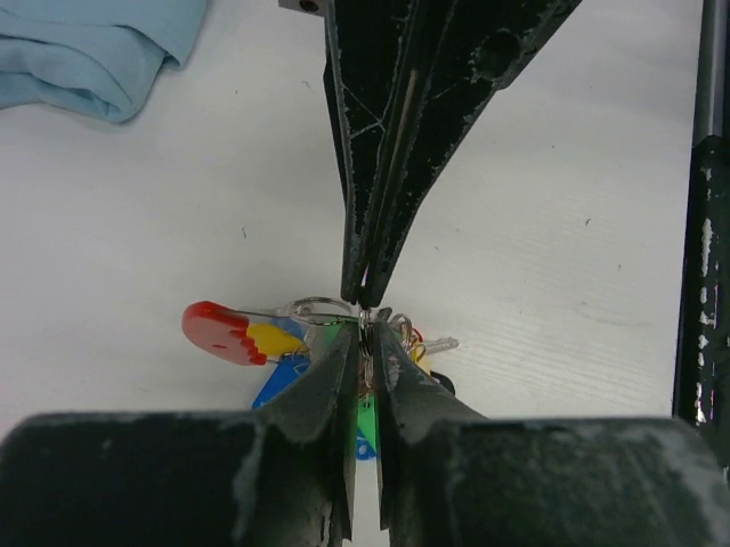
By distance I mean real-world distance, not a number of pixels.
Q1. How much is the distance from the spot at pixel (65, 81) to the spot at pixel (383, 116)?
A1. 32.3 cm.

Q2. Looking at this photo, would you say the spot at pixel (65, 81) is nearer to the camera than the spot at pixel (383, 116)?
A2. Nope.

Q3. depth check: the spot at pixel (123, 267) beyond the spot at pixel (250, 19)?
A3. Nope.

Q4. Range to the spot at pixel (631, 219)?
A4. 32.6 cm.

Q5. Estimate depth: the spot at pixel (575, 33).
A5. 38.5 cm.

